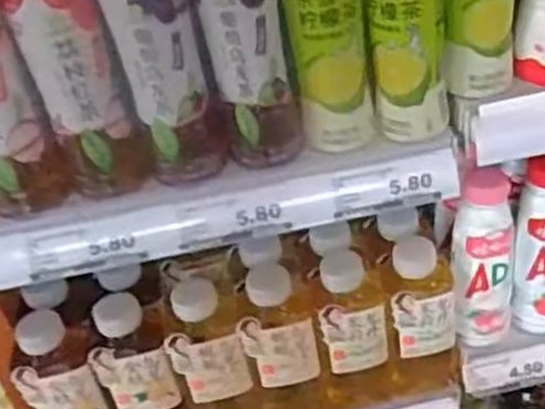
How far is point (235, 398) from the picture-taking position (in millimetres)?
825

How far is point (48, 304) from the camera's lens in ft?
2.561

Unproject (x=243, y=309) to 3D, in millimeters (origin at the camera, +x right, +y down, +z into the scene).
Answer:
(-27, 99, 765)

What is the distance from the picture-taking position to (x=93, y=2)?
1.832 ft

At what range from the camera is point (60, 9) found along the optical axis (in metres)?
0.543

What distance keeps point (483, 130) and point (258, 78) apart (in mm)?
180

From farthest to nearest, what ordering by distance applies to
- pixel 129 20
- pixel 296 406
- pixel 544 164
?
1. pixel 296 406
2. pixel 544 164
3. pixel 129 20

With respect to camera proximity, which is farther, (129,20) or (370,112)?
(370,112)

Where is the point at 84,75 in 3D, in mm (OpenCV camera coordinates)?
(-130, -90, 579)

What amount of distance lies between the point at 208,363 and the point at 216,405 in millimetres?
91

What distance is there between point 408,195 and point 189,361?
266 millimetres

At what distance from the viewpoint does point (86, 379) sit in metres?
0.753

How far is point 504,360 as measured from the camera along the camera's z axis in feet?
2.612

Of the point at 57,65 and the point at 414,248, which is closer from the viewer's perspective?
the point at 57,65

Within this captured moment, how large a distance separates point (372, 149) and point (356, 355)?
22.7 centimetres

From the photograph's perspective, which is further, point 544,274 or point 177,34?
point 544,274

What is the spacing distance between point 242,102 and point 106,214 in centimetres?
13.4

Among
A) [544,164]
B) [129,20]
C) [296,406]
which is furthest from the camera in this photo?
[296,406]

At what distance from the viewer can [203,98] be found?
0.606 meters

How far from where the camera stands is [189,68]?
586mm

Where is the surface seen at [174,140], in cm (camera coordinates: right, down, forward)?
(-7.2, -4.7, 60.7)

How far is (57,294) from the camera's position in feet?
2.558

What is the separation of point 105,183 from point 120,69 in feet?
0.308
